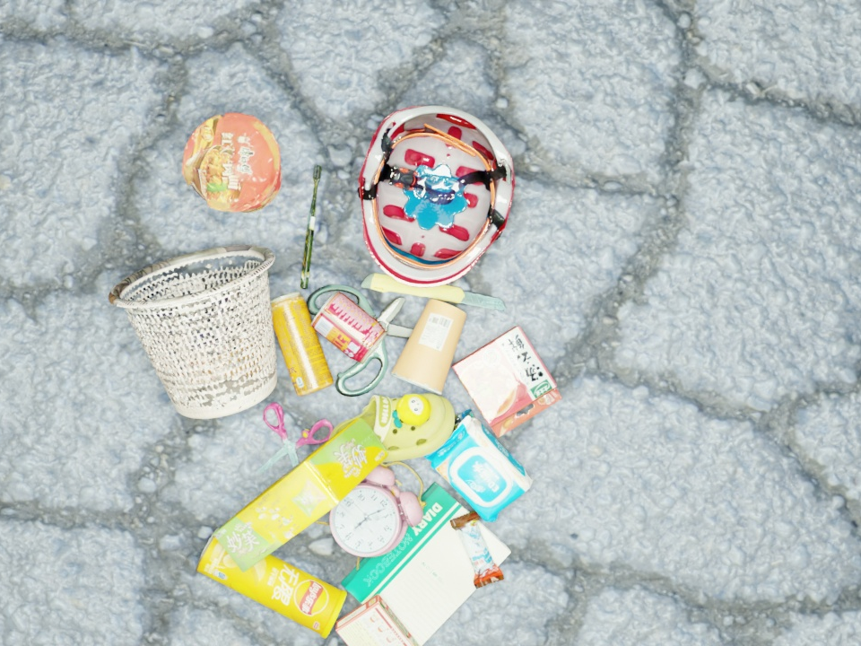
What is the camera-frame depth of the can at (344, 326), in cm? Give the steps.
Edges: (322, 305), (374, 349)
True size parallel to the image plane ~ 9.8 cm
Size in pixels = sqrt((374 - 322)**2 + (349 - 305)**2) = 68 px
Focal length ~ 820 px
Distance from the camera = focal length * true size / size in pixels = 820 * 9.8 / 68 = 118.2 cm
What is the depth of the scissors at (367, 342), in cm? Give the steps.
Edges: (352, 287), (352, 397)
True size parallel to the image plane ~ 16.1 cm
Size in pixels = 397 - 287 = 110 px
Distance from the camera = focal length * true size / size in pixels = 820 * 16.1 / 110 = 120.0 cm
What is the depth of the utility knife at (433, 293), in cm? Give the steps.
Edges: (363, 280), (504, 303)
True size parallel to the image plane ~ 21.0 cm
Size in pixels = sqrt((504 - 363)**2 + (303 - 280)**2) = 143 px
Distance from the camera = focal length * true size / size in pixels = 820 * 21.0 / 143 = 120.4 cm
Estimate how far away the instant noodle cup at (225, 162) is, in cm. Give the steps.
Edges: (182, 162), (280, 162)
True size parallel to the image plane ~ 14.2 cm
Size in pixels = 280 - 182 = 98 px
Distance from the camera = focal length * true size / size in pixels = 820 * 14.2 / 98 = 118.8 cm
